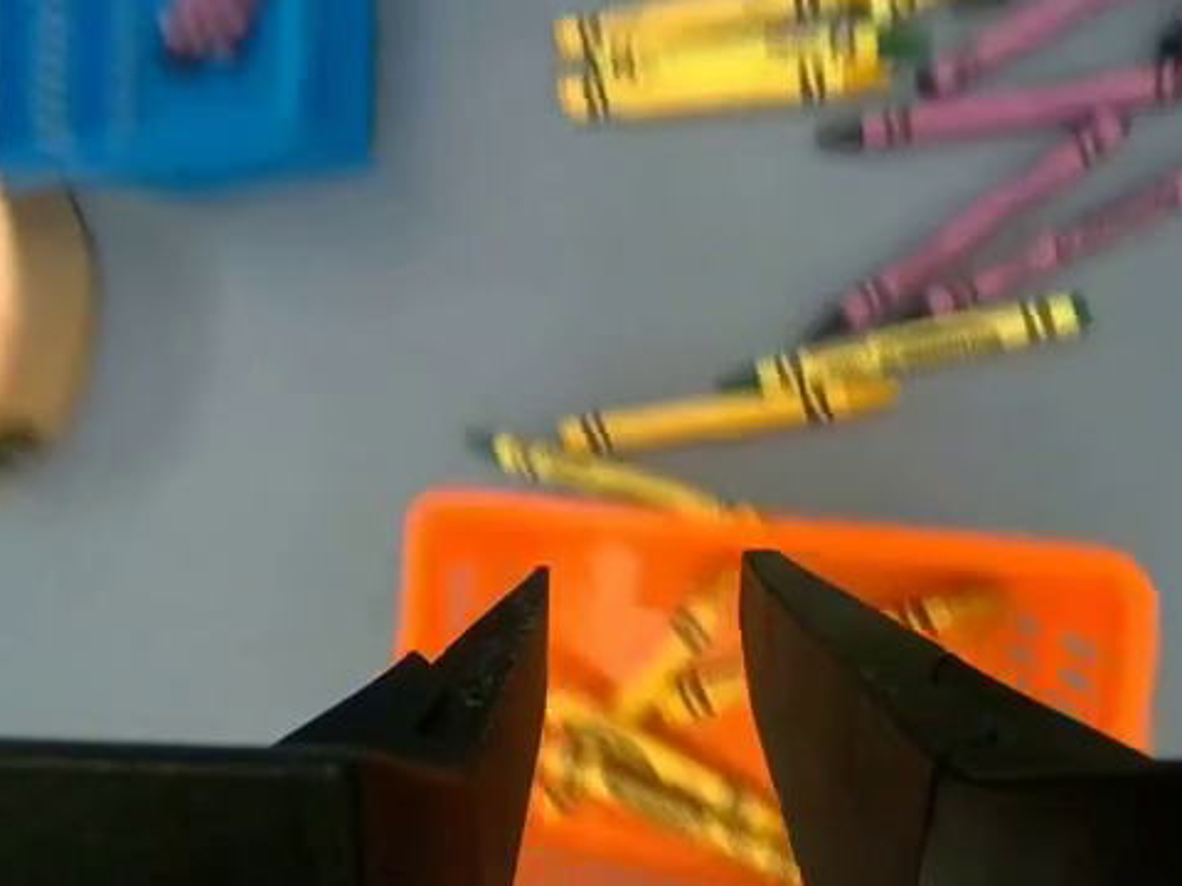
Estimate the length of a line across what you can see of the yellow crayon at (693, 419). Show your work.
Physical size ≈ 9.1 cm
Edges: (563, 441), (896, 387)
Size in the image = sqrt((896 - 563)^2 + (441 - 387)^2) = 337 px
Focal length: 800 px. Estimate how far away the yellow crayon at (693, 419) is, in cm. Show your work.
Distance from the camera = focal length * physical size / size in the image = 800 * 9.1 / 337 = 21.6 cm
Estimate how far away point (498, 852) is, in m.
0.07
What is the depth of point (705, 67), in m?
0.22
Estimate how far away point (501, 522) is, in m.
0.20
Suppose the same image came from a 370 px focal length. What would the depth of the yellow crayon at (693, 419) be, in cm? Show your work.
Distance from the camera = focal length * physical size / size in the image = 370 * 9.1 / 337 = 10.0 cm
